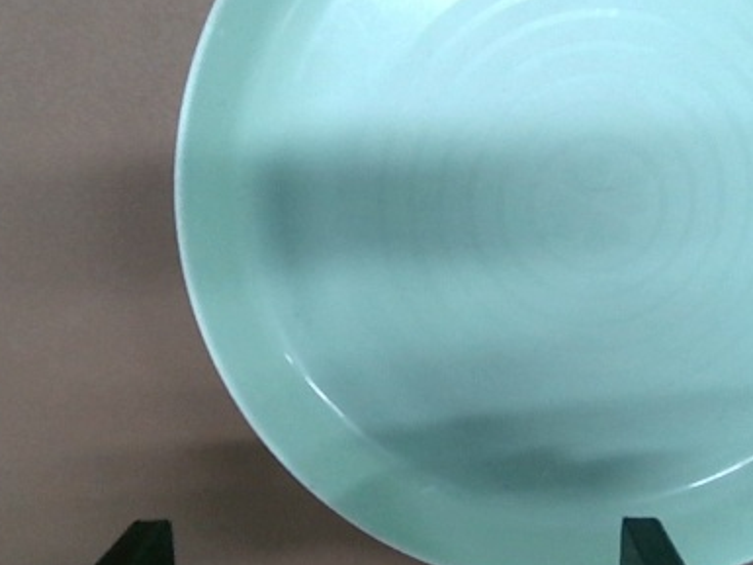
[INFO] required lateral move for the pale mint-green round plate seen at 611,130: right
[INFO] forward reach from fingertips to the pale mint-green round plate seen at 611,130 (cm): 1.8
